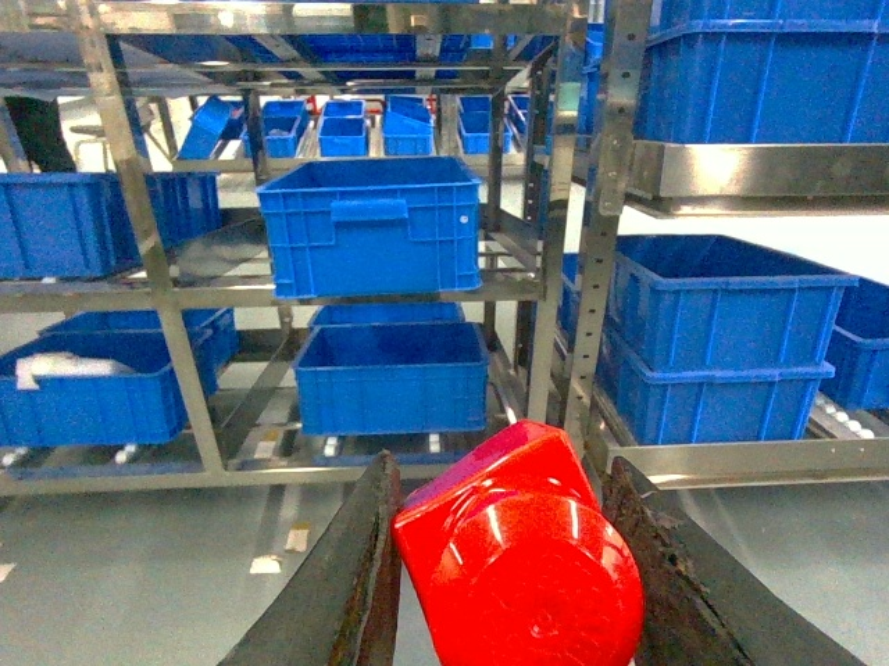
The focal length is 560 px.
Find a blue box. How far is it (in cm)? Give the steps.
Location: (359, 228)
Opposite edges: (268, 231), (478, 221)
Size in pixels = √((478 − 268)² + (231 − 221)²) = 210 px
True size ≈ 30.7 cm
Distance from the camera = focal length × true size ÷ size in pixels = 560 × 30.7 ÷ 210 = 81.9 cm
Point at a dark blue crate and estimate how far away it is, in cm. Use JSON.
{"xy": [118, 410], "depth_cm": 119.1}
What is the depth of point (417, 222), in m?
0.813
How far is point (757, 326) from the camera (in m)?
0.991
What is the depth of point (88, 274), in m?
0.974
